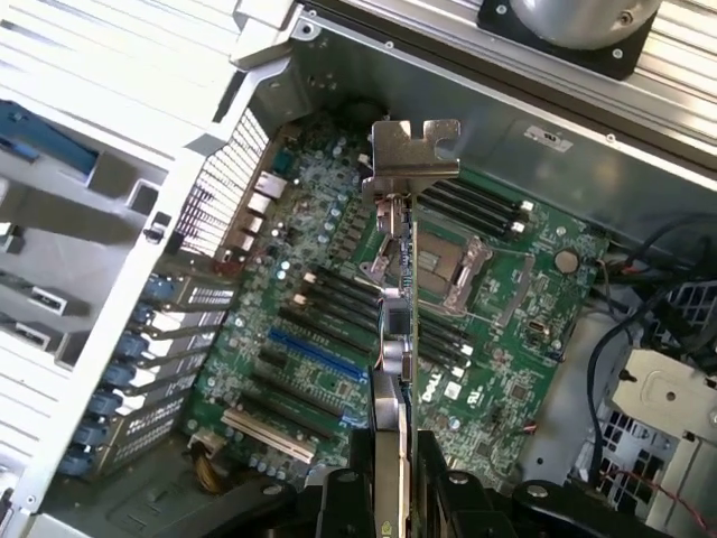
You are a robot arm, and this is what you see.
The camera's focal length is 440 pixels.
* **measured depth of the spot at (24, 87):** 44.4 cm.
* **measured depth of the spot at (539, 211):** 39.1 cm.
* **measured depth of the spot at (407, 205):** 14.1 cm.
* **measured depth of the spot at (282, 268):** 39.9 cm.
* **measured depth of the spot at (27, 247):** 42.8 cm.
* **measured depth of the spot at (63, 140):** 35.7 cm.
